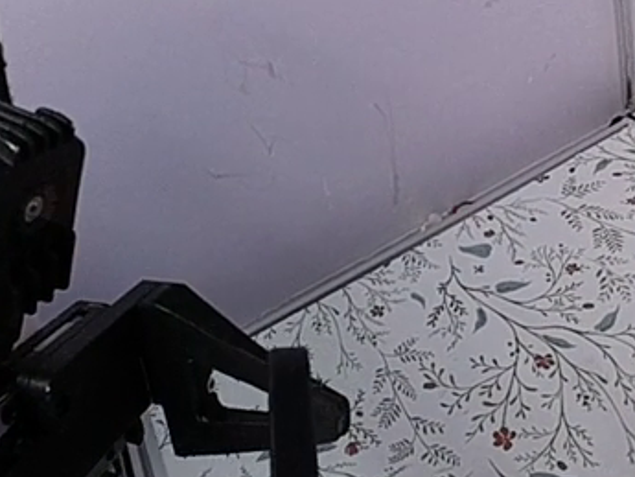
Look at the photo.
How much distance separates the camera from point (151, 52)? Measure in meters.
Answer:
0.509 m
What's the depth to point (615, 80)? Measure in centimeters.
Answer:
72.4 cm
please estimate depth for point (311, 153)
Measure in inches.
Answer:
24.3 in
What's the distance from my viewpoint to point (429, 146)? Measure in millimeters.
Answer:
668 mm
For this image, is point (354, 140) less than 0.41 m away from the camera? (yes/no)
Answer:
No
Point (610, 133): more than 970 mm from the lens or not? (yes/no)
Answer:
No
